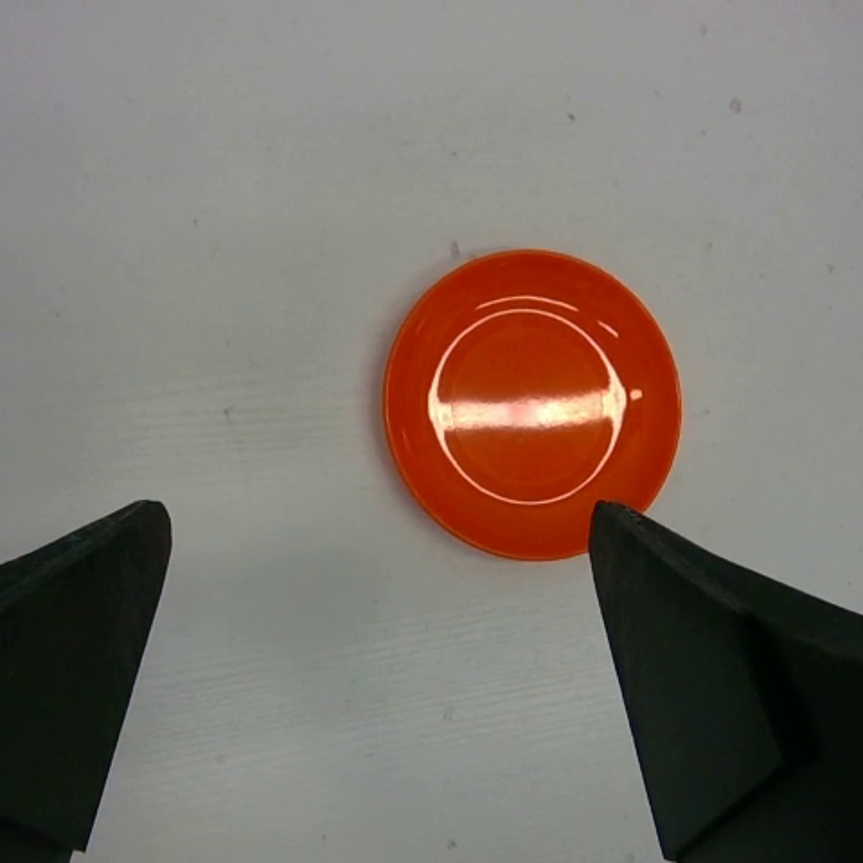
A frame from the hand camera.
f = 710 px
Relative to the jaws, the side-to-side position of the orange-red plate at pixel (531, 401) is 69 mm to the right.
